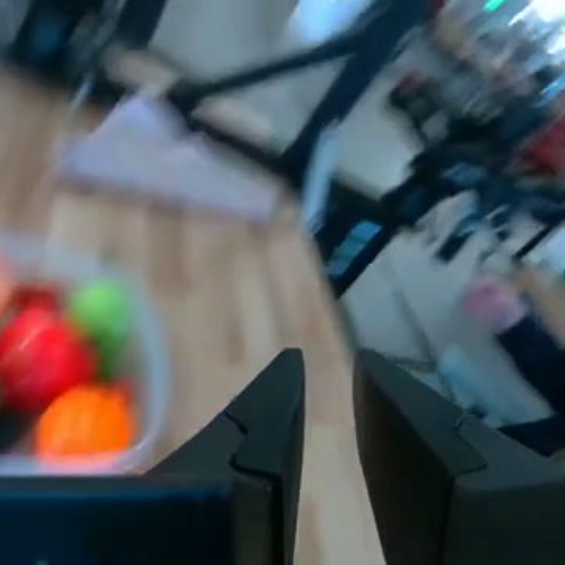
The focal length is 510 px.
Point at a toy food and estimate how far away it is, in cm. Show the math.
Pixel: (41, 358)
Edges: (14, 319), (59, 395)
Span in the image = √((59 - 14)² + (395 - 319)²) = 88 px
True span ≈ 4.9 cm
Depth = focal length · true span / span in the image = 510 · 4.9 / 88 = 28.4 cm
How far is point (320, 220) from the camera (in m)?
0.71
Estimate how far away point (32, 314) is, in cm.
27.9
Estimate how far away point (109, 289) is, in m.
0.34
